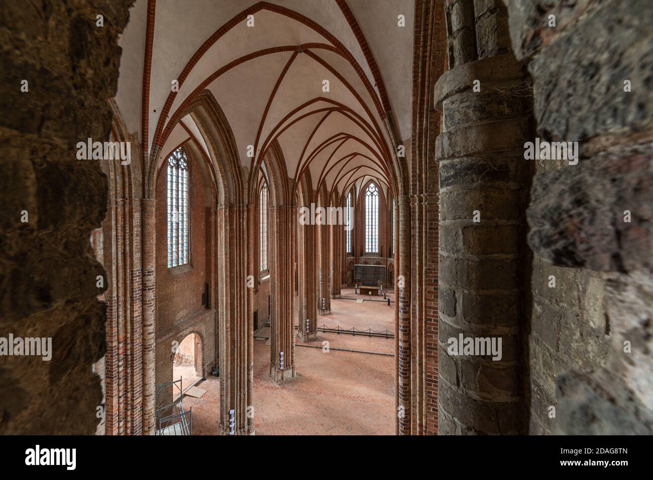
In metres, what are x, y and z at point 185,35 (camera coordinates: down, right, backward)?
(-3.63, -2.50, -6.14)

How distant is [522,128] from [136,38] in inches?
246

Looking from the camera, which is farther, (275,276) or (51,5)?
(275,276)

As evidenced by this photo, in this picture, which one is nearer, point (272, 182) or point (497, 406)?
point (497, 406)

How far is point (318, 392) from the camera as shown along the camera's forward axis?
1103cm

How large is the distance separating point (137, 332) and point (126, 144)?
3.35 metres

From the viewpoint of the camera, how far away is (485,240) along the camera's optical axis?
5.48 ft

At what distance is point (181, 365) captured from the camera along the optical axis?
522 inches

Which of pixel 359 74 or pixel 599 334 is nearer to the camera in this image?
pixel 599 334

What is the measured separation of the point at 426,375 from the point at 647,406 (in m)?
4.86

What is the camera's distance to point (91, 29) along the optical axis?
4.04ft

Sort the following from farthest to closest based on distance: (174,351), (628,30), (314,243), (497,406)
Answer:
(314,243)
(174,351)
(497,406)
(628,30)

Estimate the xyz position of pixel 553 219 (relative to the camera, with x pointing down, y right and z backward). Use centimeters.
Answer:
(-6, 72, -109)

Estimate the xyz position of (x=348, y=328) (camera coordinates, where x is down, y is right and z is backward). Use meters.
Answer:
(4.39, 1.11, -17.14)

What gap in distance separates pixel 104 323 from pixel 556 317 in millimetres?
1716

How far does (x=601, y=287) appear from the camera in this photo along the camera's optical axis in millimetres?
1067

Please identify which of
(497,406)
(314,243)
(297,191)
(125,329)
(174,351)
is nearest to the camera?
(497,406)

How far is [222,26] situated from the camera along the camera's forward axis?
6.38 meters

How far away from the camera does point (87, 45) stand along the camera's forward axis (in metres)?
1.21

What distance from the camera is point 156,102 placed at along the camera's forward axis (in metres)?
6.37

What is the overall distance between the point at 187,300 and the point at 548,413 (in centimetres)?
1222

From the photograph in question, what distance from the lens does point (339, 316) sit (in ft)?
62.9

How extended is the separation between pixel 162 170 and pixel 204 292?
491 centimetres
